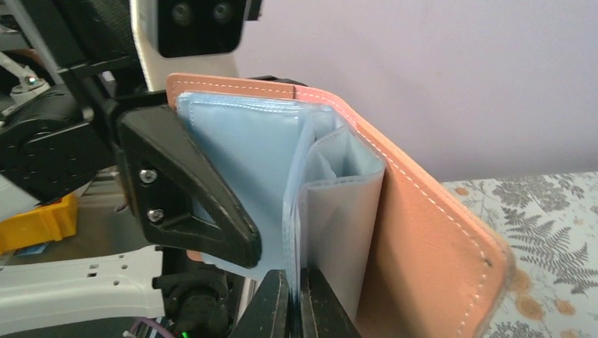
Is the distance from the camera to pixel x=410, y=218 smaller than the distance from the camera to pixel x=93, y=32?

Yes

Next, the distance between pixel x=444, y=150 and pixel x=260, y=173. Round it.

Around 0.55m, point to point.

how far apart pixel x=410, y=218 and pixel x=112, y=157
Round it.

Around 0.21m.

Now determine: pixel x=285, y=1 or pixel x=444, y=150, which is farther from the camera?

It's pixel x=444, y=150.

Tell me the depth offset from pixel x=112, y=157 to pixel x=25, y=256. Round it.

Looks like 0.35m.

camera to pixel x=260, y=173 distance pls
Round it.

Around 0.13m.

